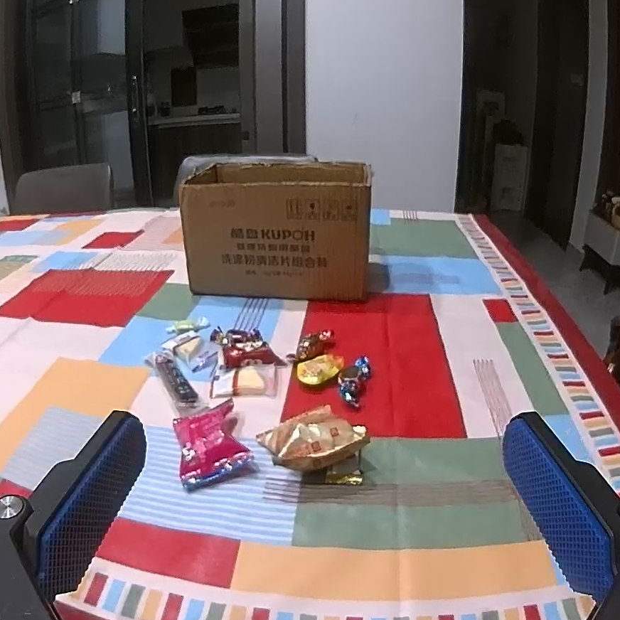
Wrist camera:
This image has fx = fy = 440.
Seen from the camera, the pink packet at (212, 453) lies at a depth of 0.301m.
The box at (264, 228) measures 0.231m across.
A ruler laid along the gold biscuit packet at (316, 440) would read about 0.061m.
